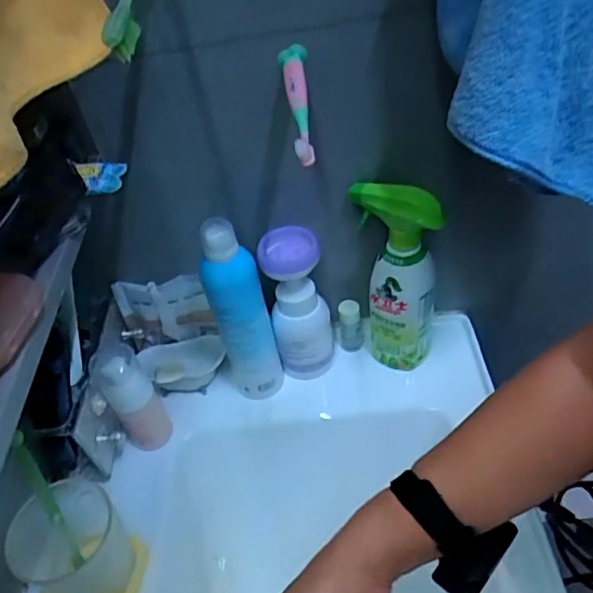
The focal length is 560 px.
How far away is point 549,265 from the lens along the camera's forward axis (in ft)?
2.230

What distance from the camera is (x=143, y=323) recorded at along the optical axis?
2.274 feet

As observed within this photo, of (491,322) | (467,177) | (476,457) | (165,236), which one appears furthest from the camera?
(491,322)

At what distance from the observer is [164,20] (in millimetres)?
472

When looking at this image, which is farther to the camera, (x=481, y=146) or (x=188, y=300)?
(x=188, y=300)

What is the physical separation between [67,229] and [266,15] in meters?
0.221

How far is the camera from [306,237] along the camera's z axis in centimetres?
60.1

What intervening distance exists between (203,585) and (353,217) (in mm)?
461

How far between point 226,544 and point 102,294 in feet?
1.083

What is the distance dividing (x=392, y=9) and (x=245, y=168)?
0.718 ft

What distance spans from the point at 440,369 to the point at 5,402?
47.8 centimetres

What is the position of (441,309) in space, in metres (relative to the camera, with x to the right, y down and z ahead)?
(0.188, 0.016, 0.732)

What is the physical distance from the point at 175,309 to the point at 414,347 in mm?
285

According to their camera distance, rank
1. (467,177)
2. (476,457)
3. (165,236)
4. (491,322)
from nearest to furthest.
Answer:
(476,457) < (467,177) < (165,236) < (491,322)

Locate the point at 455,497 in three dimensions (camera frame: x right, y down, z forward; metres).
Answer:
(0.110, 0.140, 0.391)

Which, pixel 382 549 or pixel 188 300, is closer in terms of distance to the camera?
pixel 382 549

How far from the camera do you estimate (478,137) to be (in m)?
0.390

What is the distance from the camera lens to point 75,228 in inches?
17.37

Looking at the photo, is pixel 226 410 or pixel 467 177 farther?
pixel 226 410

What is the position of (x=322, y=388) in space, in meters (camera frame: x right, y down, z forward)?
(0.031, 0.109, 0.668)

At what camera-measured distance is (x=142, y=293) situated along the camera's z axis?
660mm

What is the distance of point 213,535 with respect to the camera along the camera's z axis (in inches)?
26.38

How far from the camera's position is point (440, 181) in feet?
1.916
